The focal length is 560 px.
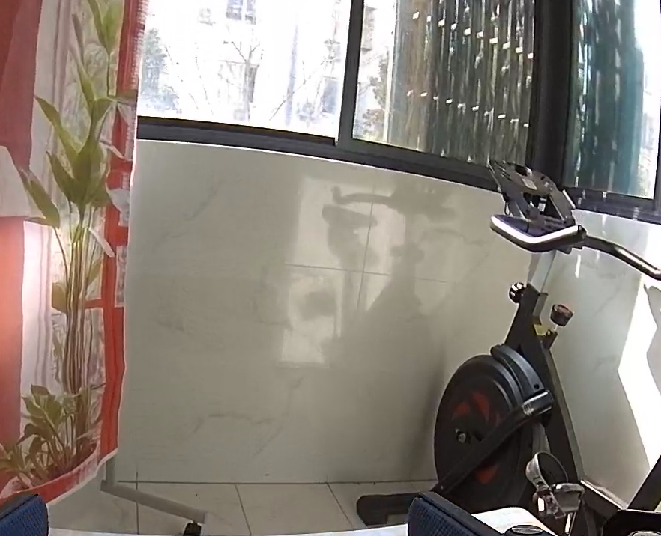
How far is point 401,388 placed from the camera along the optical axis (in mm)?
1720

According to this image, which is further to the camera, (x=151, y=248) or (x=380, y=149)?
(x=380, y=149)

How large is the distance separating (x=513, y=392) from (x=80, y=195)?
109.8 centimetres

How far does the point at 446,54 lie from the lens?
1811 millimetres

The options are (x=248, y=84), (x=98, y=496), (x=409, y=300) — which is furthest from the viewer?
(x=409, y=300)

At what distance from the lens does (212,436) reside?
1.533m

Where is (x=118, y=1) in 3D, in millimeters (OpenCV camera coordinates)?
(-420, -597, 1056)

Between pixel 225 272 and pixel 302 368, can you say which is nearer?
pixel 225 272

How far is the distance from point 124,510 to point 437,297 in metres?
1.097

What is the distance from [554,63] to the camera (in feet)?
5.967

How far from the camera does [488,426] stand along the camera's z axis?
4.616ft

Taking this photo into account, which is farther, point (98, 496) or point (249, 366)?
point (249, 366)

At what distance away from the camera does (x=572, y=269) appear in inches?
62.08

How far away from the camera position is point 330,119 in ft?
5.434

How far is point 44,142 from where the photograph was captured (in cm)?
89.6

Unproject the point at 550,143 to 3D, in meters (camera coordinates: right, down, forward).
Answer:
(0.786, -0.460, 1.855)

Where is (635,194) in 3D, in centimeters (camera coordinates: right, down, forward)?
(92.2, -25.4, 150.5)

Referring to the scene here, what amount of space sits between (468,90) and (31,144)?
1.466 meters

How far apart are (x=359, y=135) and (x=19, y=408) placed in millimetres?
1243

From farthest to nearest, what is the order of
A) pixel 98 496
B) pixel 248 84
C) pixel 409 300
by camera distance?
pixel 409 300
pixel 248 84
pixel 98 496

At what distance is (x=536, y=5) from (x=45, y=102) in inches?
68.77

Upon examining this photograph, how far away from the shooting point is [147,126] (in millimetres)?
1440

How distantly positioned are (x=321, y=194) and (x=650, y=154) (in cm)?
99.6
